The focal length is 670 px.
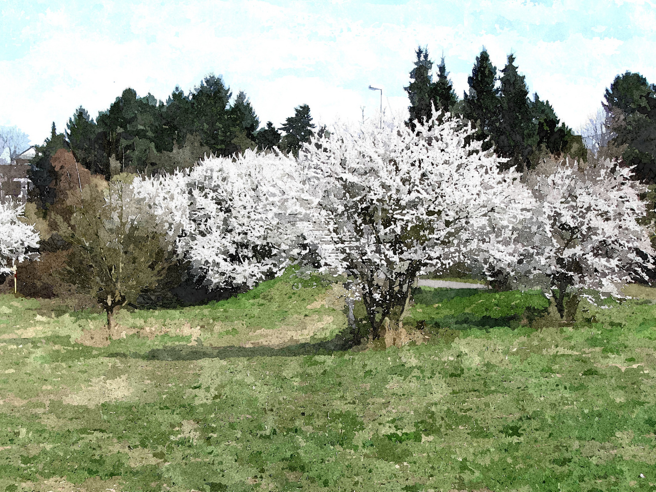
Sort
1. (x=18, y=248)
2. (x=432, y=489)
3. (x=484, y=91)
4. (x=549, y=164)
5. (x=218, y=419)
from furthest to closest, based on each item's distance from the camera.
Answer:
(x=484, y=91), (x=18, y=248), (x=549, y=164), (x=218, y=419), (x=432, y=489)

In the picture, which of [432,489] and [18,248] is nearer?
[432,489]

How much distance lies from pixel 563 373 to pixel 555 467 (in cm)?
475

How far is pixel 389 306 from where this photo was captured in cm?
1835

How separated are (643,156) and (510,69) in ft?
38.9

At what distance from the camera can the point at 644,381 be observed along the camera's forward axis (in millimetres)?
12925

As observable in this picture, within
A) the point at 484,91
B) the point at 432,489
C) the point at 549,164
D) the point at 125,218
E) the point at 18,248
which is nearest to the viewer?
the point at 432,489

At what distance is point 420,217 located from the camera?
17213 millimetres

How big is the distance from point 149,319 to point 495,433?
1919 centimetres

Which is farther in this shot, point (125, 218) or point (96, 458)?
point (125, 218)

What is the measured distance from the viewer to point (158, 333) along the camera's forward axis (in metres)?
24.5

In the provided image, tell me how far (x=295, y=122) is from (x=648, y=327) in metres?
54.2

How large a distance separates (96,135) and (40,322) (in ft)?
144

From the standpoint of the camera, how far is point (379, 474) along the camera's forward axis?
9.62 m

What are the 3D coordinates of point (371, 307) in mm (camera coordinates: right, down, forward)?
(1190, 1680, 18424)

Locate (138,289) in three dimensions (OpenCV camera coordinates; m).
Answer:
(-6.72, 1.53, 23.54)

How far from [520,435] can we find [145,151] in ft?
200

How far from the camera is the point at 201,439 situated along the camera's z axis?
11388mm

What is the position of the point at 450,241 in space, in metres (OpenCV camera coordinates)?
(3.20, -0.11, 17.62)

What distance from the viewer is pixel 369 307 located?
18438 millimetres

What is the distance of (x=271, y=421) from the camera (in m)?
12.1

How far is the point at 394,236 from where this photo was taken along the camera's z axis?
57.3 ft

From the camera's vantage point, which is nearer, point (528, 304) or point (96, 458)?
point (96, 458)
